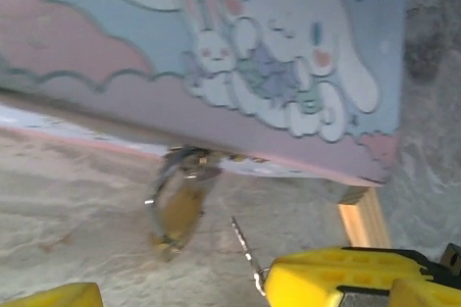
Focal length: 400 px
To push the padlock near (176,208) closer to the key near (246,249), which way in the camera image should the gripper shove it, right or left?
right
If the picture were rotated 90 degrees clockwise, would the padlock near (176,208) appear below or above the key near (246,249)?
above
